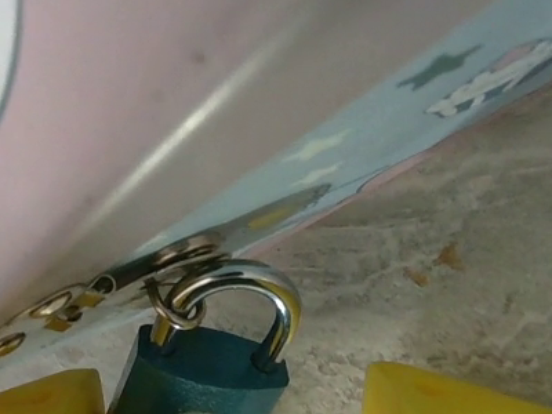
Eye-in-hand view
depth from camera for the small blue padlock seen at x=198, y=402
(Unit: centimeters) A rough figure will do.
8cm.
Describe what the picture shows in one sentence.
A blue-green padlock with a shiny metal shackle is linked to a metal ring beside a pink object decorated with stars, with two yellow gripper fingers at the bottom edge.
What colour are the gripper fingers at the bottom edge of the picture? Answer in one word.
Yellow
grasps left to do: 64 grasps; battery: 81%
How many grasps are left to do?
There are 64 grasps left to do.
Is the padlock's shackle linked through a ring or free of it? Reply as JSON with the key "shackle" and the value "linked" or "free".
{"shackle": "linked"}
